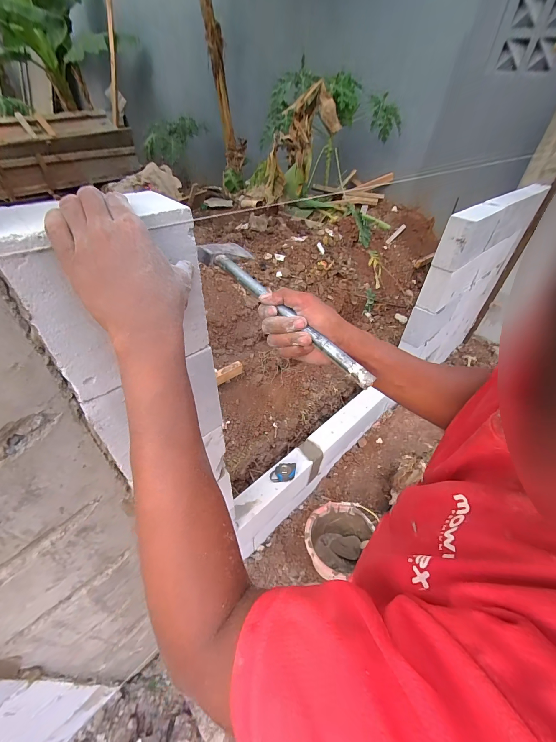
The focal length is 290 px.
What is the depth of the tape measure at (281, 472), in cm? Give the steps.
Edge pixels: (270, 473), (295, 473)
Actual size parallel to the image plane: about 10.0 cm
Apparent size = 295 - 270 = 25 px
Depth = focal length * actual size / apparent size = 290 * 10.0 / 25 = 116.0 cm
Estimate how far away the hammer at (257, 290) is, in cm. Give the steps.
Edge pixels: (198, 245), (374, 382)
Actual size parallel to the image plane: about 31.6 cm
Apparent size = sqrt((374 - 198)^2 + (382 - 245)^2) = 223 px
Depth = focal length * actual size / apparent size = 290 * 31.6 / 223 = 41.1 cm
